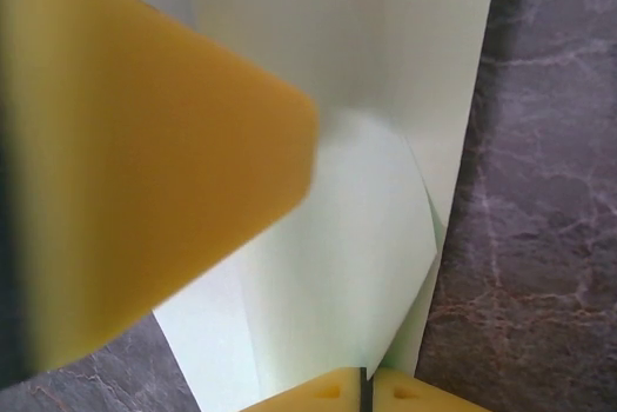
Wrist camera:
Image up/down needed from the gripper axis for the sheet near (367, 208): up
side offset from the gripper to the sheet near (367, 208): 0.001 m to the left
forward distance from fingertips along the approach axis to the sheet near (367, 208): 0.006 m
